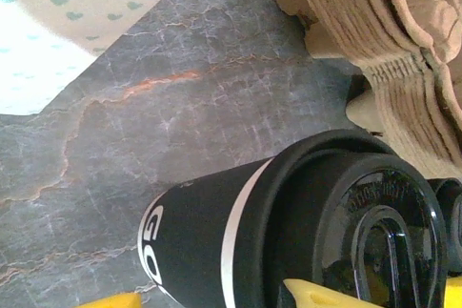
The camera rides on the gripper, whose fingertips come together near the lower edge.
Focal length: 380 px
(1) is the carriers at x=410, y=57 left of the jaws
[A] No [B] Yes
Solution: A
(2) Estimate depth: the black lid at x=371, y=233.
[A] 12.3 cm [B] 24.8 cm
Solution: A
(3) How far should the end effector advance along its axis to be level with the takeout coffee at x=210, y=248?
[A] 2.6 cm [B] 1.5 cm
Solution: A
